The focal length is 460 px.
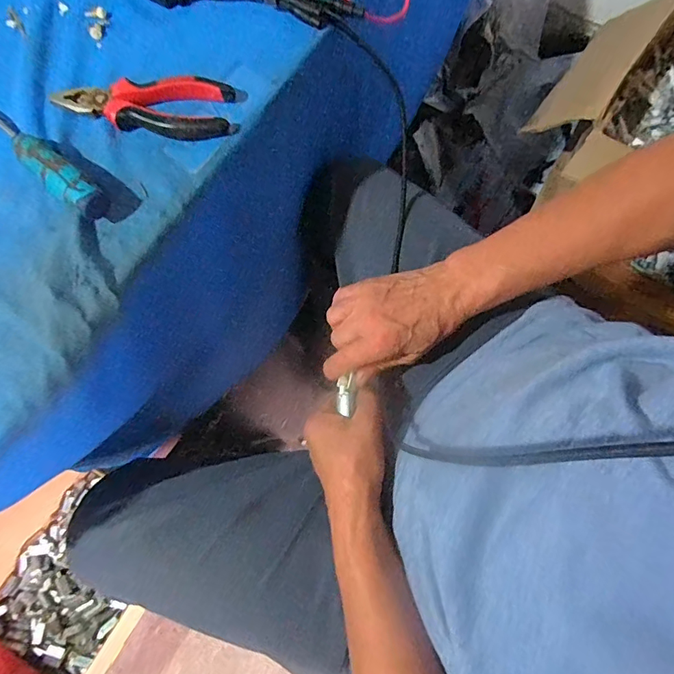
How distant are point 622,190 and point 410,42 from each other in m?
0.615

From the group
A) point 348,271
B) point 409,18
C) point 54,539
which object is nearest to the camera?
point 348,271

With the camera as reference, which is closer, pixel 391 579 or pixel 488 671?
pixel 488 671

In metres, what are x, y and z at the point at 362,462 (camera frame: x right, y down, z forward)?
(0.021, 0.103, 0.376)

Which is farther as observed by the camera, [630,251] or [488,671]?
[630,251]

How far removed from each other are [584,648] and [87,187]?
17.09 inches

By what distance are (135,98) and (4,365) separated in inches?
9.65

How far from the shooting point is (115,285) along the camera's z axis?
0.369m

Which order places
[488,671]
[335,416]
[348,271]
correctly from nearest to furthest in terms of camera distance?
[488,671], [335,416], [348,271]

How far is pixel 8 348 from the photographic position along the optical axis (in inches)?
14.15

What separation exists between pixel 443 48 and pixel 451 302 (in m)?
0.654

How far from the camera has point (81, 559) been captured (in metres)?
0.452

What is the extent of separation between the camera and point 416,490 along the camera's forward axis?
33.4 centimetres

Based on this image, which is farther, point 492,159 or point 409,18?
point 492,159

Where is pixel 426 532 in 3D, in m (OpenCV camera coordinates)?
(0.059, 0.130, 0.303)

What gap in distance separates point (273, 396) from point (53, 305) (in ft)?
2.203

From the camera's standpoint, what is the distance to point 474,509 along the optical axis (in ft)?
0.938

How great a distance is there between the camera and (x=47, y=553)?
2.825 ft

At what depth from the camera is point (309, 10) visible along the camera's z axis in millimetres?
426

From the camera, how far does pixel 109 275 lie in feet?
1.218

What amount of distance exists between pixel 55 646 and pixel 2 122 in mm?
904

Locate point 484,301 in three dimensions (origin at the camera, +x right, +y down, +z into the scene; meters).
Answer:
(0.124, -0.030, 0.384)

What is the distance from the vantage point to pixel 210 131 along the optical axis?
0.398 metres
